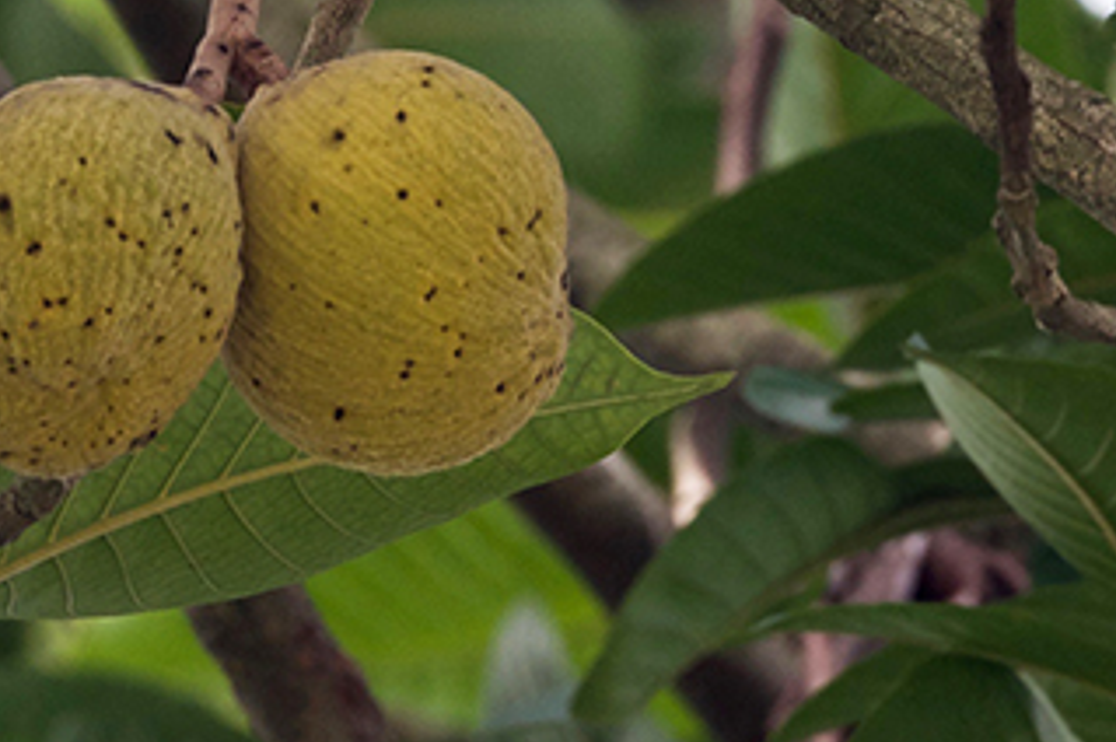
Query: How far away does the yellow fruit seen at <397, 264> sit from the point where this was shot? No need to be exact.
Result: 636 millimetres
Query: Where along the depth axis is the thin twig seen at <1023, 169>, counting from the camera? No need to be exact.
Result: 602 millimetres
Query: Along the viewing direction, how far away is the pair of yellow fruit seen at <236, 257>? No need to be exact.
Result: 640 millimetres
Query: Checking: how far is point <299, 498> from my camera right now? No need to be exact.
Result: 711 millimetres
